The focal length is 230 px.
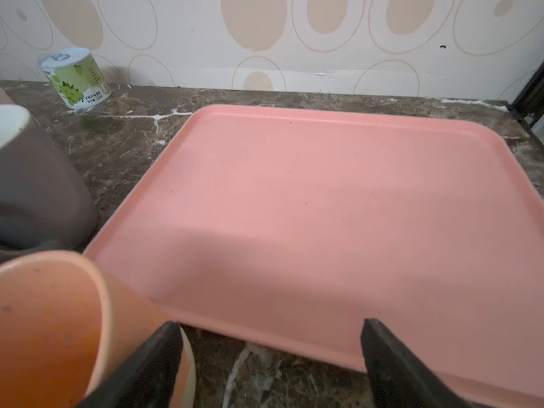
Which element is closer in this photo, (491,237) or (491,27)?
(491,237)

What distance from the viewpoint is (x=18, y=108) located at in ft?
0.550

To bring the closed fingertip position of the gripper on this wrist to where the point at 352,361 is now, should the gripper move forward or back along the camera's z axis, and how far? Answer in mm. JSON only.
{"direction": "forward", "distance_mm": 50}

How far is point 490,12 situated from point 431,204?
11.11 inches

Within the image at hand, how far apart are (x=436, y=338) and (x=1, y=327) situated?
0.232 meters

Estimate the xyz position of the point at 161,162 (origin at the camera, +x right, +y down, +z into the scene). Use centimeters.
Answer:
(-13.1, -4.7, 26.9)

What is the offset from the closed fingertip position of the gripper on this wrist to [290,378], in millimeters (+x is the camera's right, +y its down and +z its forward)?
(13, 53, 49)

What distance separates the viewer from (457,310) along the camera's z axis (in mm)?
161

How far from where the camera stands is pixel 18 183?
0.152 metres

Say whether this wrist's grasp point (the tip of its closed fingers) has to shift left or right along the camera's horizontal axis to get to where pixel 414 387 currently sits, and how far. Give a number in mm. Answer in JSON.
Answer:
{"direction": "right", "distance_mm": 39}

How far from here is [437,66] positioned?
1.148ft

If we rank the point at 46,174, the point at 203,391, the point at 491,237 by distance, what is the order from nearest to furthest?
the point at 203,391 < the point at 46,174 < the point at 491,237

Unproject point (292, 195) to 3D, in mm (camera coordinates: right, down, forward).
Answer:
(21, -8, 233)

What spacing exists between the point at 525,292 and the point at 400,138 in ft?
0.582

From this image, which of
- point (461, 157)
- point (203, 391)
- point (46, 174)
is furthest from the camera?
point (461, 157)

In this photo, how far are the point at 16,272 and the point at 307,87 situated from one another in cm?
42.1

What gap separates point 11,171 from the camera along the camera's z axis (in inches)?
5.76

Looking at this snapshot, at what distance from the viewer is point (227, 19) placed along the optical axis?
1.193 ft

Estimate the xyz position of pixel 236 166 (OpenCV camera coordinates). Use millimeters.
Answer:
(-41, -42, 266)

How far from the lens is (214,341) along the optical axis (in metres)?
0.159

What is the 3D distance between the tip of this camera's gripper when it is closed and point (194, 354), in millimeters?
91

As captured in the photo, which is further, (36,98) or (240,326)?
(36,98)

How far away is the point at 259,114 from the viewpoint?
0.318m

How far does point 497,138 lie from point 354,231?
185 millimetres

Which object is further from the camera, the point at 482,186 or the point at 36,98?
the point at 36,98

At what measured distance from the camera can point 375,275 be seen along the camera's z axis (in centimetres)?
17.9

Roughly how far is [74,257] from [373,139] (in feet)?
0.963
